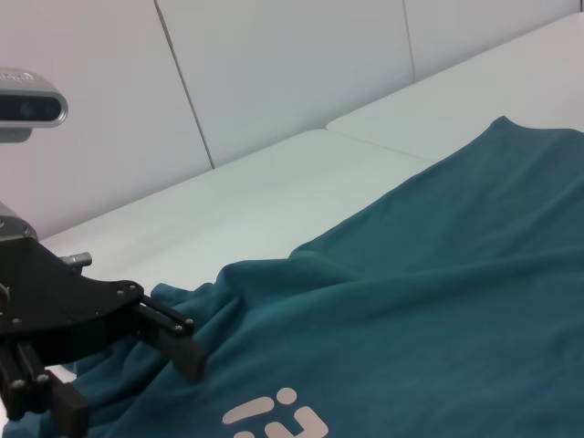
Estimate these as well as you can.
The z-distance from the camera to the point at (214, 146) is 835 millimeters.
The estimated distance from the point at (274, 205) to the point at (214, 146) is 230 millimeters.
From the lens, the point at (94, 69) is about 722 millimeters away.
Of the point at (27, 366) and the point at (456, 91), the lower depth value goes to the point at (27, 366).
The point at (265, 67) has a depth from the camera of 827 millimeters.
